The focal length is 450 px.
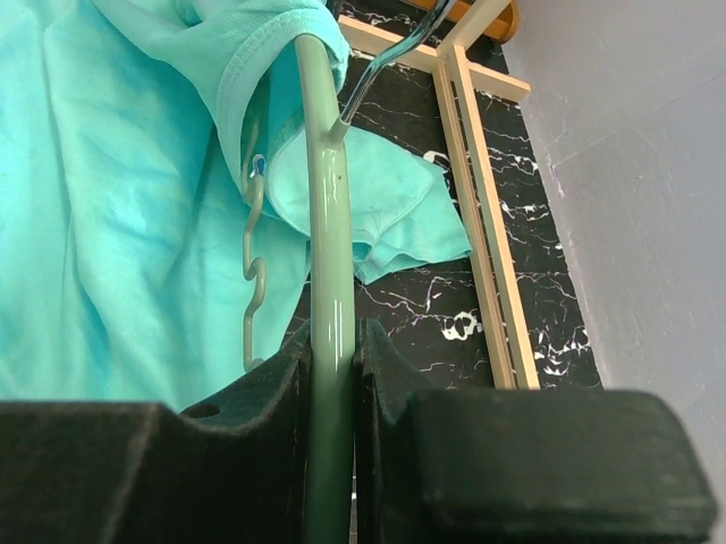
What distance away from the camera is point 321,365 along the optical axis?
0.359 feet

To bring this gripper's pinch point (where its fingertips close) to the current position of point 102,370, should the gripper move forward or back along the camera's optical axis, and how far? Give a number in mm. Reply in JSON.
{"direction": "forward", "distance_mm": 80}

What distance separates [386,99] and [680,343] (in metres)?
0.376

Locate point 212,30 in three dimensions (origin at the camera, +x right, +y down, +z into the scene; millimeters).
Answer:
(-62, -102, 182)

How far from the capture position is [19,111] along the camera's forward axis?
27.4 cm

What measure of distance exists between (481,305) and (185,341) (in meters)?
0.262

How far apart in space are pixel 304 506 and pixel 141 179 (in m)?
0.233

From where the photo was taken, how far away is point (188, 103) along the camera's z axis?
0.288 metres

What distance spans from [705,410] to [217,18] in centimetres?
49.9

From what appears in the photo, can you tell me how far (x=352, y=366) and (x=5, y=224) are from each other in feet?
0.807

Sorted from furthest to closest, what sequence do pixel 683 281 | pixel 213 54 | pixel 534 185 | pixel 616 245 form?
pixel 534 185
pixel 616 245
pixel 683 281
pixel 213 54

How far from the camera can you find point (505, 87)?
0.537 metres

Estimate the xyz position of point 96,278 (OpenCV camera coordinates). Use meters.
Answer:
(-0.140, 0.001, 0.233)

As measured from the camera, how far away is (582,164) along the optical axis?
0.517 meters

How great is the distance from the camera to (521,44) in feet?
1.903

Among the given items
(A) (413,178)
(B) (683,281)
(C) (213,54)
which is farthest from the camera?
(B) (683,281)

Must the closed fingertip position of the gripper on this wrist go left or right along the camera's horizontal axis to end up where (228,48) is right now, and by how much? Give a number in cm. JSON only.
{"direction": "left", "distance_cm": 4.7}

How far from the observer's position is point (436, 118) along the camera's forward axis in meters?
0.477

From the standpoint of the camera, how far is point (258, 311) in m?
0.307

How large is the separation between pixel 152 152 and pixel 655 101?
47.7 cm

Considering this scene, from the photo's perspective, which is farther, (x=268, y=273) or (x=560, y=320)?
(x=560, y=320)

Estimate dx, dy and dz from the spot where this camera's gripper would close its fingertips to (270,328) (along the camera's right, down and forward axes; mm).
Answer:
(-56, 19, 156)

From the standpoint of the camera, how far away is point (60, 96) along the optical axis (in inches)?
10.15

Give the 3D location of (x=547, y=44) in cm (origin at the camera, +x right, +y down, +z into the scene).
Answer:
(22.9, -28.9, 55.2)

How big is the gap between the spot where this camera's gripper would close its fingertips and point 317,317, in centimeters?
3.5

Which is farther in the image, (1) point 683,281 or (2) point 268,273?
(1) point 683,281

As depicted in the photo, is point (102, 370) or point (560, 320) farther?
point (560, 320)
